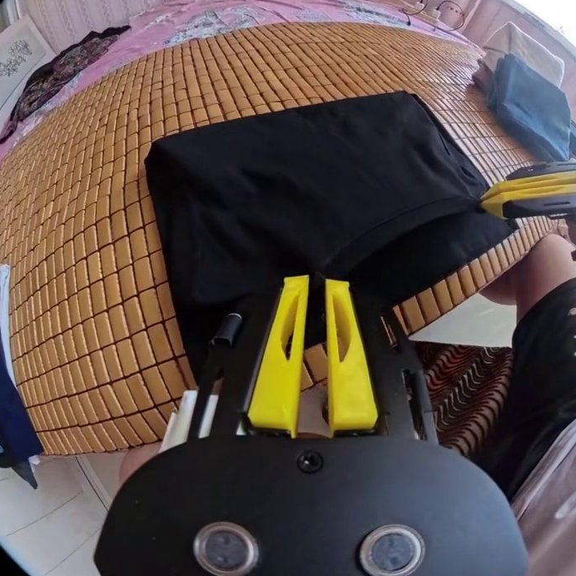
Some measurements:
In camera coordinates, the point at <306, 180> has a depth of 0.264 metres.
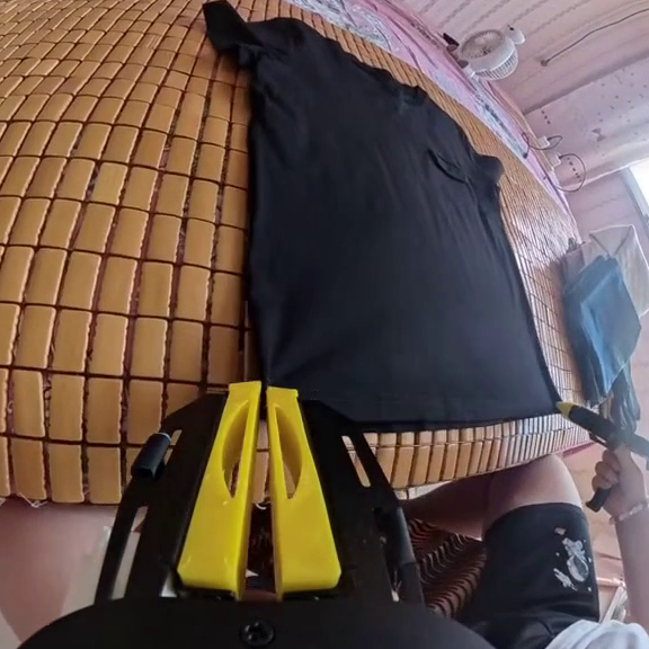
In camera coordinates, the point at <442, 416> has a depth of 0.308 metres.
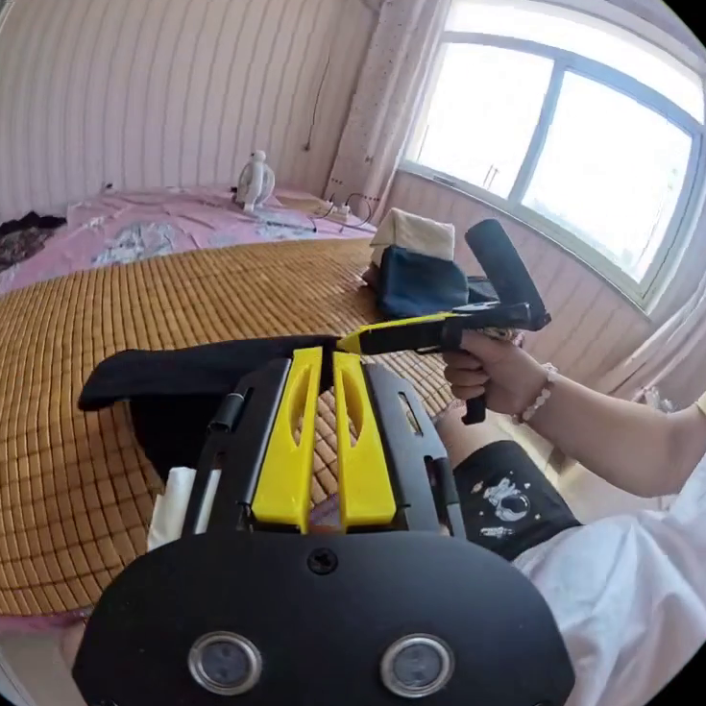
In camera coordinates, the point at <420, 522> has a depth of 0.060 metres.
